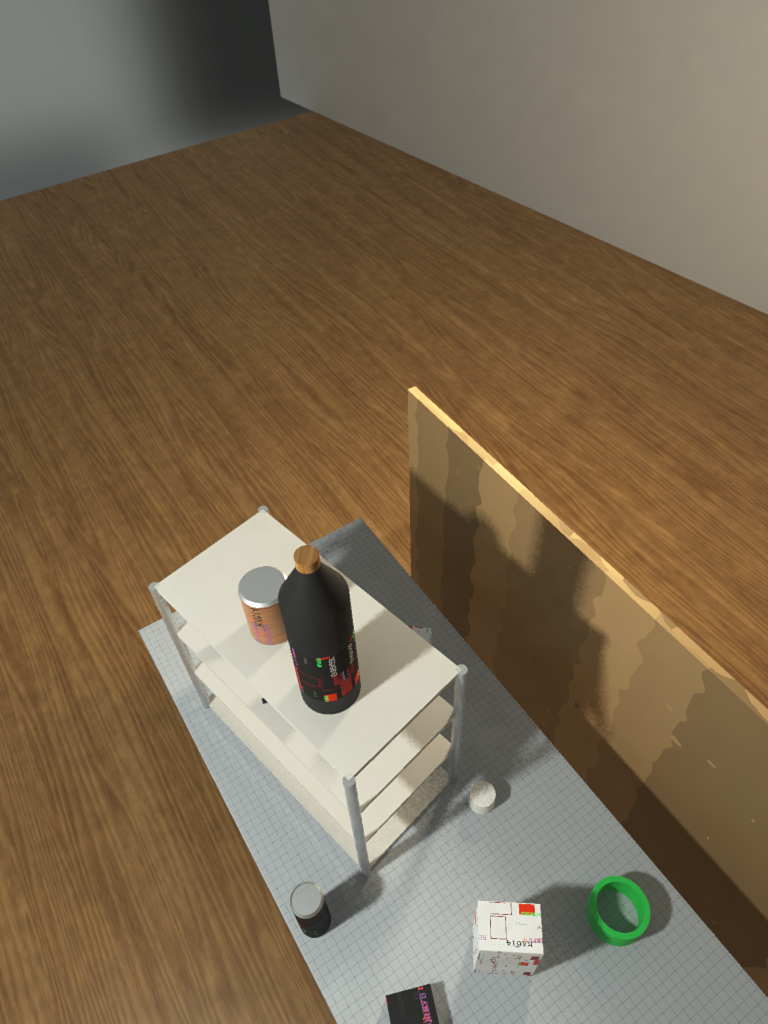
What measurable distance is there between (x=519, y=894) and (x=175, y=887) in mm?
1034

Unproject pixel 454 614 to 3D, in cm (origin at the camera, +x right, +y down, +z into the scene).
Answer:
(19.1, 27.7, 203.8)

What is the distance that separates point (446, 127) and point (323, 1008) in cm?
428.4

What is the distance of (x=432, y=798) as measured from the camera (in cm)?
138.8

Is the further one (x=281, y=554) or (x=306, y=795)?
(x=306, y=795)

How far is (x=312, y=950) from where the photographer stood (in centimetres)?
124.1

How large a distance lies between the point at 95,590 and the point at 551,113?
3138mm

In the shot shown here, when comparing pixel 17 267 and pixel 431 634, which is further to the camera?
pixel 17 267

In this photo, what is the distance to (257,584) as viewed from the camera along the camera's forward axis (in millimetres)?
1091

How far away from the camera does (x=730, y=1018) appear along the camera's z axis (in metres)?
1.158

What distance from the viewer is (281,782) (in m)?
1.421

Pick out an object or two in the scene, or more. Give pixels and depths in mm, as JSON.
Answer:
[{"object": "cylinder", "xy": [481, 797], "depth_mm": 1357}]

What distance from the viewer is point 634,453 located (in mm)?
2881

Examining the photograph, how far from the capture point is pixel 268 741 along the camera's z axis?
1332mm

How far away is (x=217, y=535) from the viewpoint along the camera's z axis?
8.817 ft

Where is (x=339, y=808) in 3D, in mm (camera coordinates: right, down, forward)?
(-74, 492, 1249)

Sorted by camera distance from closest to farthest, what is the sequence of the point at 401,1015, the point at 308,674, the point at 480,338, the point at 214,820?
the point at 308,674, the point at 401,1015, the point at 214,820, the point at 480,338

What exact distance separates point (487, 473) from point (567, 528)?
0.715 ft
